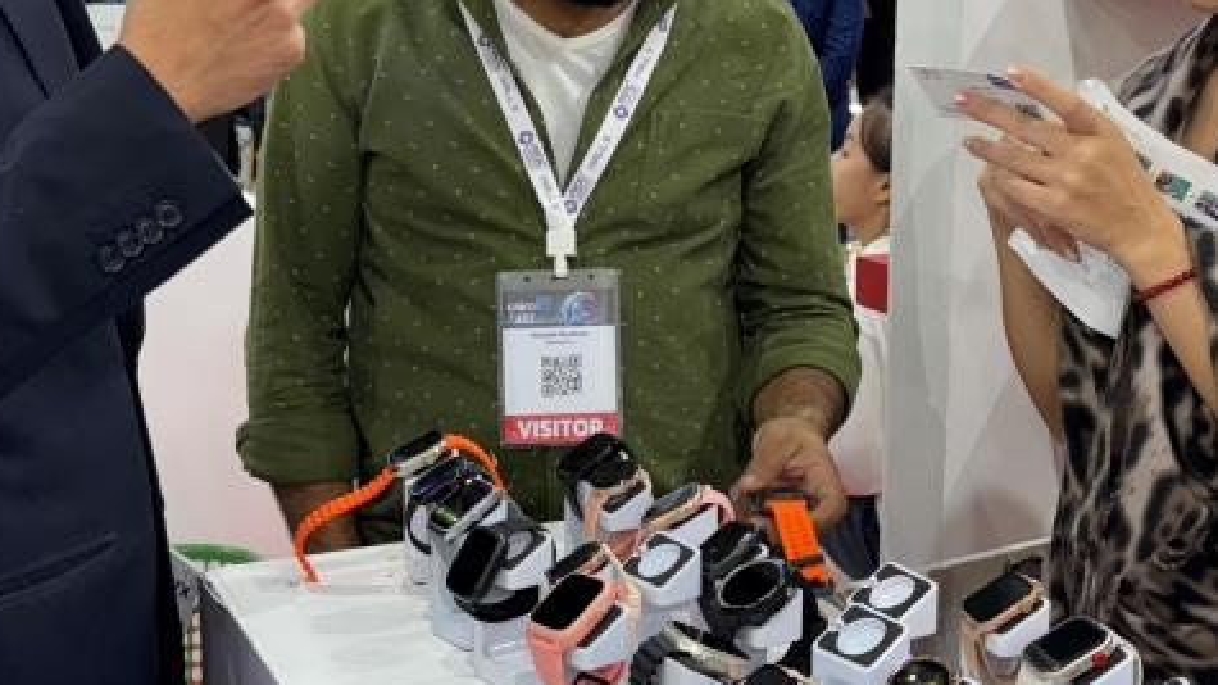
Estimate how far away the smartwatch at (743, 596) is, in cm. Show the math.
Endpoints: (706, 632), (796, 582)
Actual size: about 6.7 cm
Size in the image = sqrt((796 - 706)^2 + (632 - 582)^2) = 103 px
Focal length: about 1730 px
Depth = focal length * actual size / size in the image = 1730 * 6.7 / 103 = 112.5 cm
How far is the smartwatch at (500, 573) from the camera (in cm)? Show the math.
Endpoints: (446, 586), (553, 541)
Actual size: about 8.4 cm
Size in the image = sqrt((553 - 446)^2 + (586 - 541)^2) = 116 px
Depth = focal length * actual size / size in the image = 1730 * 8.4 / 116 = 125.3 cm
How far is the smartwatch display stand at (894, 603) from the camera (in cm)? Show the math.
Endpoints: (854, 583), (937, 628)
Actual size: about 6.0 cm
Size in the image = sqrt((937 - 854)^2 + (628 - 583)^2) = 94 px
Depth = focal length * actual size / size in the image = 1730 * 6.0 / 94 = 110.4 cm
